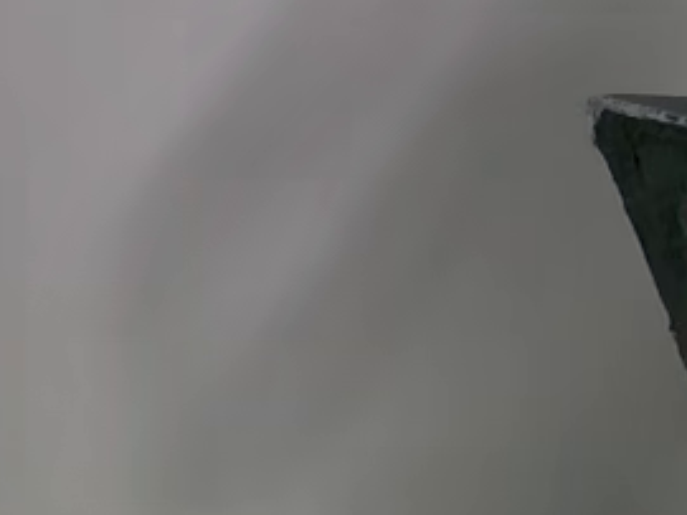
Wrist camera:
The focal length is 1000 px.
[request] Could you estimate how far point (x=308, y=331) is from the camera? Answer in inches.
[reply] 7.1 in
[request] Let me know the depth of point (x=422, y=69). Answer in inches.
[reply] 7.4 in
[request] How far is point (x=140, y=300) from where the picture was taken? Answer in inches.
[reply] 7.5 in
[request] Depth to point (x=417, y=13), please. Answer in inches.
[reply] 7.6 in
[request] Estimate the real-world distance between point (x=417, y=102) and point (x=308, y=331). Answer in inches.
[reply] 1.8 in
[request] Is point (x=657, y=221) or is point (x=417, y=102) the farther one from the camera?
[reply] Point (x=417, y=102)
